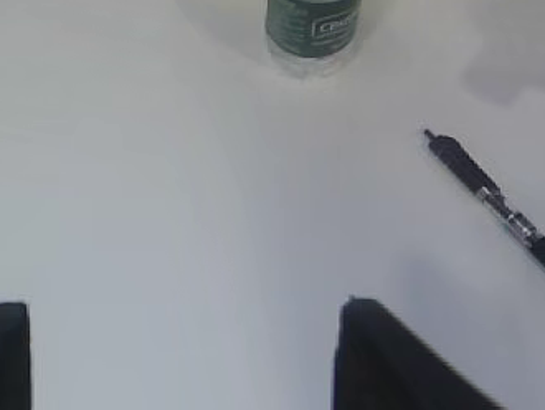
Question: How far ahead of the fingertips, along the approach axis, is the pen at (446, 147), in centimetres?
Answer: around 37.6 centimetres

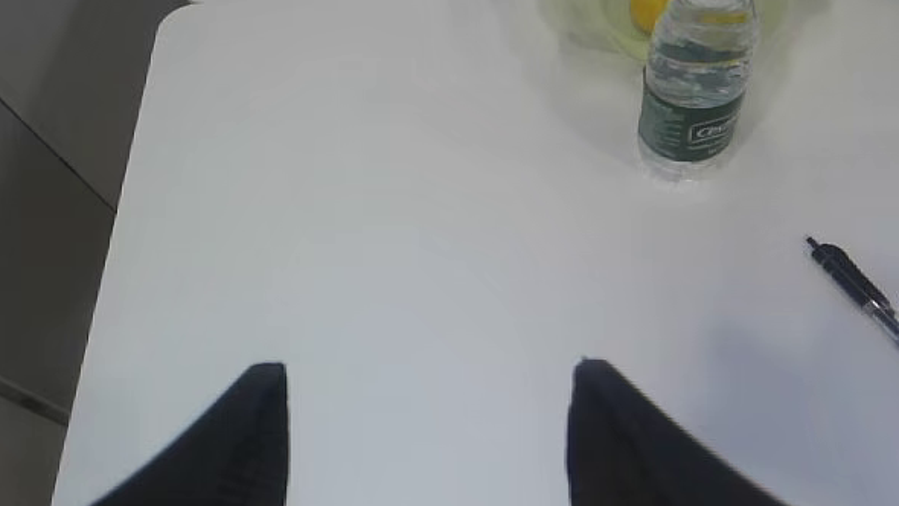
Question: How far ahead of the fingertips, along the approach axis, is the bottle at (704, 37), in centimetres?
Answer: around 32.0 centimetres

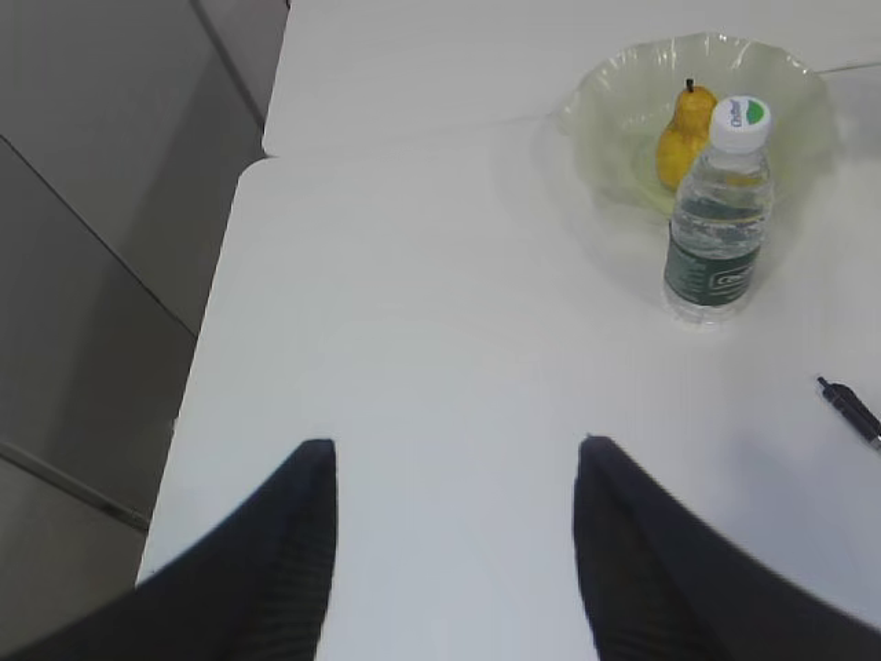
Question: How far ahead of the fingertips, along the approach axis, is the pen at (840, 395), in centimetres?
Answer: around 30.3 centimetres

